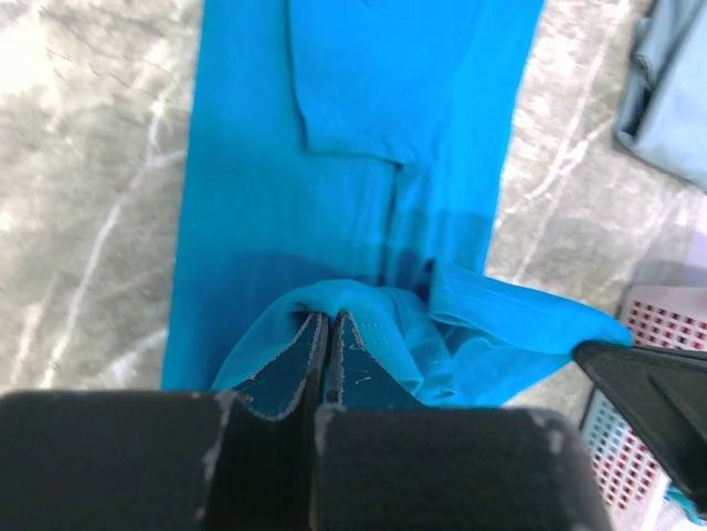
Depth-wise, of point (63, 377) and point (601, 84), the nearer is point (63, 377).
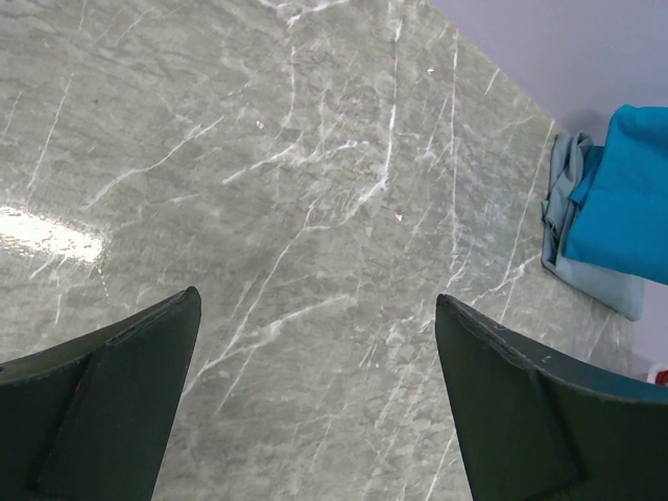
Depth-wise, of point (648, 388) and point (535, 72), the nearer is point (648, 388).
